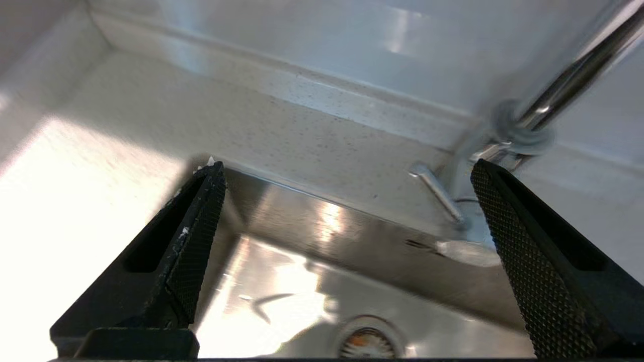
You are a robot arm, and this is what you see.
Tell me how far it is between the surface at (177, 103) and the surface at (565, 67).
A) 16 cm B) 34 cm C) 72 cm D) 153 cm
B
Depth to the surface at (260, 269), please.
A) 114 cm B) 76 cm C) 50 cm
C
Not the pixel distance, the real one: how far is the surface at (260, 269) from the surface at (299, 304)?
A) 8 cm B) 6 cm C) 11 cm D) 16 cm
A
Depth reading at the surface at (198, 274)?
A) 5 cm B) 2 cm C) 9 cm D) 18 cm
C
Let me know how far beyond the surface at (565, 67) the surface at (573, 215) sits along the viewing direction.
A) 14 cm B) 22 cm
A
